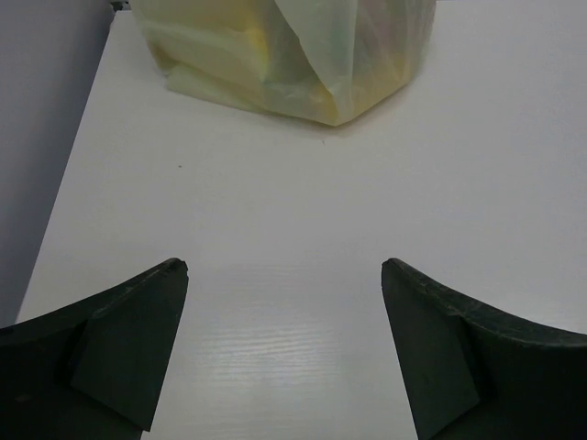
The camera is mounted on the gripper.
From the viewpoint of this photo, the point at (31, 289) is 0.33 metres away.
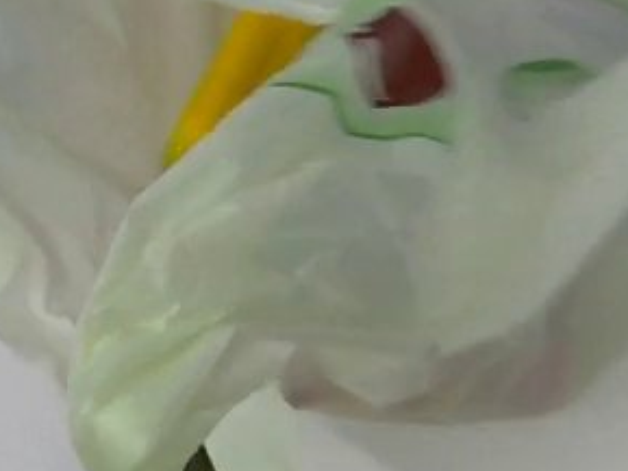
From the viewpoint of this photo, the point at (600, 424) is 0.36 metres away.
